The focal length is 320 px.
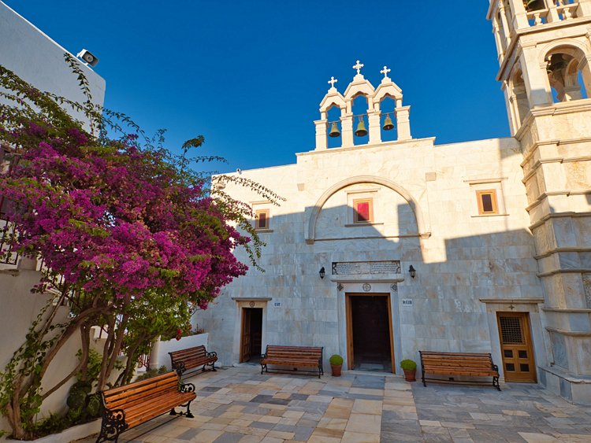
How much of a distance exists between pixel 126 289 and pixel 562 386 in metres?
11.0

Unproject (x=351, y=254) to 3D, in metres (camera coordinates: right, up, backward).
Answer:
(2.13, -1.25, -12.09)

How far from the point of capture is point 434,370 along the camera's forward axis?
9.85 meters

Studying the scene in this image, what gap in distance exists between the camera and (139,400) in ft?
19.9

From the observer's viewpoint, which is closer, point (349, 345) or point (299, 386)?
point (299, 386)

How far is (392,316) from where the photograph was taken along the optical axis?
11.5m

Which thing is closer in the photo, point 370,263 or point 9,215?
point 9,215

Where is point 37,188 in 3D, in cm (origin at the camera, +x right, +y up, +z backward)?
(-341, 44, -423)

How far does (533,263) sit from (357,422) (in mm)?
7918

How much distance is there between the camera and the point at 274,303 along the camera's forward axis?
493 inches

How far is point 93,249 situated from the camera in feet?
14.2

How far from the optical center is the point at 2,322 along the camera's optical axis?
5.09 m

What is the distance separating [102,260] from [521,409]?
31.2ft

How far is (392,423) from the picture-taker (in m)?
6.83

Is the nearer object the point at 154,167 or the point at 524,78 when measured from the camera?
the point at 154,167

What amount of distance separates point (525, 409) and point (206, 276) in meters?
8.13

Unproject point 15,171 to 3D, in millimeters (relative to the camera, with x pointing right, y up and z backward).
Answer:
(-4162, 749, -4754)

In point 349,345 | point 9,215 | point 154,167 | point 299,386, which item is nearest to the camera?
point 9,215

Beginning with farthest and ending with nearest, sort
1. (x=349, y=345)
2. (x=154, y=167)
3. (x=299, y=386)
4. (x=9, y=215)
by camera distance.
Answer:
(x=349, y=345) > (x=299, y=386) > (x=154, y=167) > (x=9, y=215)

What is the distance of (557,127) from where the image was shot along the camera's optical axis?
995 cm

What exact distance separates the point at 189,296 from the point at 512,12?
1452 centimetres

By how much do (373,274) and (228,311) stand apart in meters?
6.00

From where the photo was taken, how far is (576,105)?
32.3 ft
